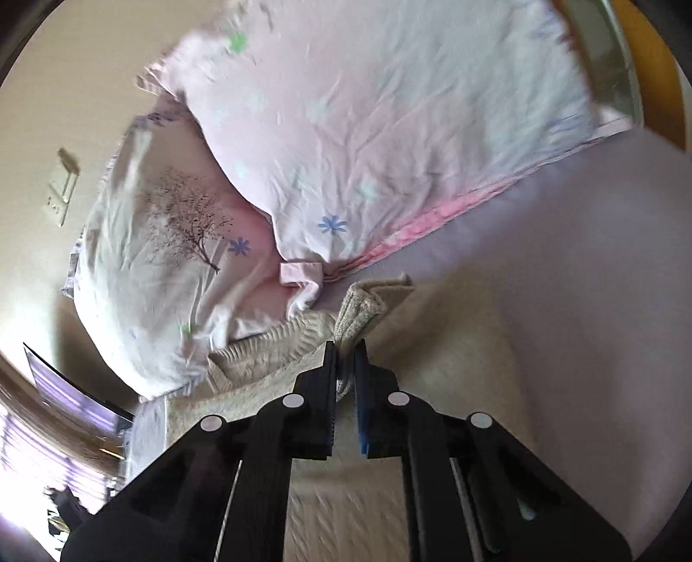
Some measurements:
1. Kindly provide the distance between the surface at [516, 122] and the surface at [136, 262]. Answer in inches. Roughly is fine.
17 in
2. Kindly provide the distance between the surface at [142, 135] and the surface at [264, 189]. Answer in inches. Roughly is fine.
7 in
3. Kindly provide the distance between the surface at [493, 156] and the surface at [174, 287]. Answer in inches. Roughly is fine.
14 in
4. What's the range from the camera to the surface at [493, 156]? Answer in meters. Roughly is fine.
0.19 m
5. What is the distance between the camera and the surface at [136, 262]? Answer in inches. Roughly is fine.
10 in
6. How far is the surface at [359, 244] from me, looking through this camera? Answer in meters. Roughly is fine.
0.24 m
